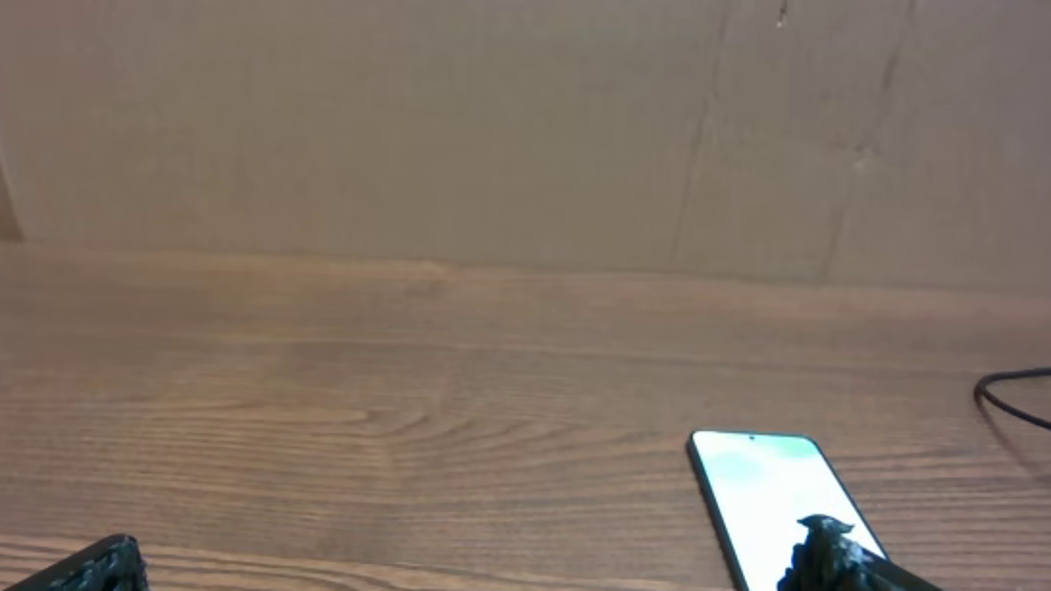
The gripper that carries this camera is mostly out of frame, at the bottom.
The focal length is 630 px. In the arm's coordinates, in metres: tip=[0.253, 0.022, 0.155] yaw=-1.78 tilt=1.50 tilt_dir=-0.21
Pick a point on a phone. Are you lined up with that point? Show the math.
Phone: at (767, 478)
Where the gripper would land, going straight down: below the image
Error right in the image ~ 0.184 m
Error up in the image ~ 0.201 m
Image right, in the arm's axes = (cos(yaw), sin(yaw)) = (cos(-1.78), sin(-1.78)) = (-0.208, -0.978)
Image up, in the arm's axes = (-sin(yaw), cos(yaw)) = (0.978, -0.208)
Move = error right * image right + error up * image up = 0.184 * (-0.208, -0.978) + 0.201 * (0.978, -0.208) = (0.158, -0.222) m
Target = tip + move = (0.253, 0.022) + (0.158, -0.222) = (0.411, -0.200) m
Length of the move = sqrt(0.158**2 + (-0.222)**2) = 0.272 m
Lined up (within 0.02 m)? 0.272 >= 0.02, so no
